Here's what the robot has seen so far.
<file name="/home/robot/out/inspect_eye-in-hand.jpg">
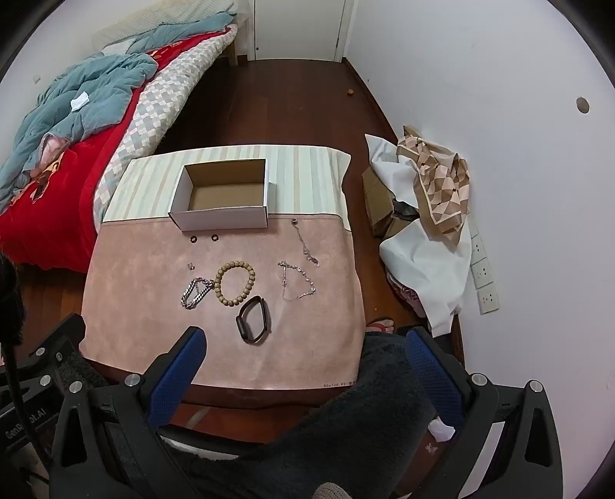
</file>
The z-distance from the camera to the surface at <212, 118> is 122.9 cm.
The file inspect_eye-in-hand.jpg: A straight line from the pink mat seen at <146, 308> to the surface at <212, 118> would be 135.0 cm long.
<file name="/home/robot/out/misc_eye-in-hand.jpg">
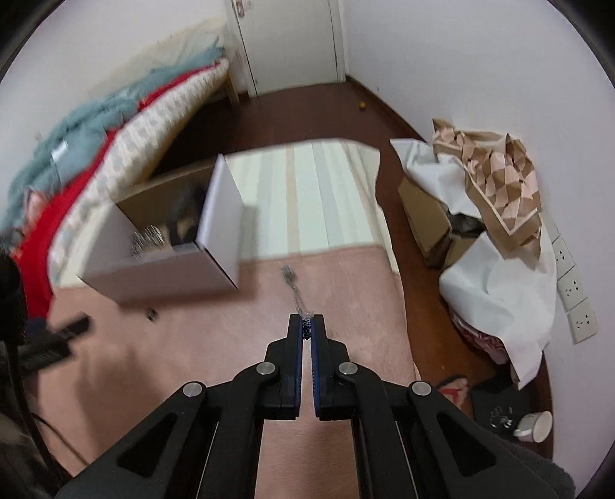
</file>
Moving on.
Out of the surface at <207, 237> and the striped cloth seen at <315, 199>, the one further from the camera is the striped cloth seen at <315, 199>.
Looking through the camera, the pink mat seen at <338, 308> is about 19.5 cm away.
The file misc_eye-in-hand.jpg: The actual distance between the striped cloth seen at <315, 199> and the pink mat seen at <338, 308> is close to 13.2 cm.
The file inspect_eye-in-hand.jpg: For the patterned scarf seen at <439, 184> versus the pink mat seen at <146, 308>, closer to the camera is the pink mat.
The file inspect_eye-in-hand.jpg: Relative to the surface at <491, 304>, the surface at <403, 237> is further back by 20.8 cm.
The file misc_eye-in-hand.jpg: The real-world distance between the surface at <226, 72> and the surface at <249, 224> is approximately 178.8 cm.
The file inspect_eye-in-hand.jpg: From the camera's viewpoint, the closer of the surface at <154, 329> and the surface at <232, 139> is the surface at <154, 329>.
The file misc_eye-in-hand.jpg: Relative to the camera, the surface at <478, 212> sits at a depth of 49.6 cm.
